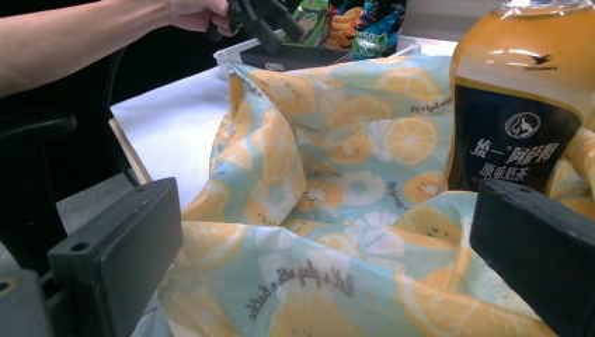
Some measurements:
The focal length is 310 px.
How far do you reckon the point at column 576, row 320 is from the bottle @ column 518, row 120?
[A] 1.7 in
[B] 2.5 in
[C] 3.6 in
[C] 3.6 in
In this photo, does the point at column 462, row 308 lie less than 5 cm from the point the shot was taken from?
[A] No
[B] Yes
[A] No
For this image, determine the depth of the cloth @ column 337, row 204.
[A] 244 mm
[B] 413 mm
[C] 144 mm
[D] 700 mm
[A] 244 mm
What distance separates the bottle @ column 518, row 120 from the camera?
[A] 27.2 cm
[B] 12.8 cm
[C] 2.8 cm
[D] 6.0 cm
[B] 12.8 cm
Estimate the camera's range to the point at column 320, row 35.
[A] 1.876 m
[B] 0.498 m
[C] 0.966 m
[B] 0.498 m
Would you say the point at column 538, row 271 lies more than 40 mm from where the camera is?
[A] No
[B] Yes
[B] Yes
